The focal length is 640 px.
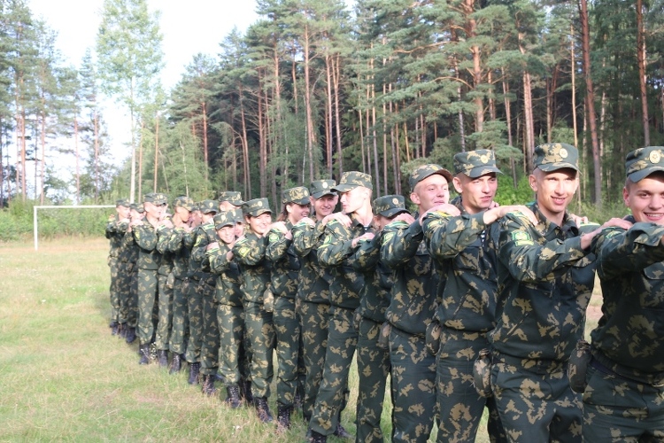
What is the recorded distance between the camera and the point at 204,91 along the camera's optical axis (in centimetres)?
4909

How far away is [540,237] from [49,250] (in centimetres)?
2863

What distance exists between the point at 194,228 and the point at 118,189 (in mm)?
45217

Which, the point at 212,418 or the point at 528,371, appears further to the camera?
the point at 212,418

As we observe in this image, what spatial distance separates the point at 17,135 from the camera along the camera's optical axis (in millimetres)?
47750

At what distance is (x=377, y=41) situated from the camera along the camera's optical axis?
1430 inches

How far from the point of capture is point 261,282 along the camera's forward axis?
22.2ft

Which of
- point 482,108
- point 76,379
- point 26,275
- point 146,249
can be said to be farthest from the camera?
point 482,108

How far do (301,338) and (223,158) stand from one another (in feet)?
149

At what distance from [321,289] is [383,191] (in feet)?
125

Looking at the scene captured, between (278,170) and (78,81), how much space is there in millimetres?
17596

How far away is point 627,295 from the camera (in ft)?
9.09

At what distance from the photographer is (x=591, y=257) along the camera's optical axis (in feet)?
10.6

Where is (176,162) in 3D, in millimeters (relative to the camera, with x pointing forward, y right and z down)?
(49562, -12034, -4560)

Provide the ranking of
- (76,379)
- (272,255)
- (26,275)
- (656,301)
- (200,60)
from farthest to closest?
(200,60), (26,275), (76,379), (272,255), (656,301)

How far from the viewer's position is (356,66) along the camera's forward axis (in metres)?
37.8

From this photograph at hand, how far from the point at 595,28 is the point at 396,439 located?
2530 cm

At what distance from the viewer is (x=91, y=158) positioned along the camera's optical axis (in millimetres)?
58781

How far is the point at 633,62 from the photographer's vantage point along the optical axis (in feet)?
86.1

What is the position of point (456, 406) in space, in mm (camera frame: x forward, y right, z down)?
(3680, 715, 1061)

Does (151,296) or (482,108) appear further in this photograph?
(482,108)

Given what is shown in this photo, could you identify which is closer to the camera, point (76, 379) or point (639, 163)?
point (639, 163)

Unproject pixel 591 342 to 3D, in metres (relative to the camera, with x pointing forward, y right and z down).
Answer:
(3.00, 1.22, 0.57)
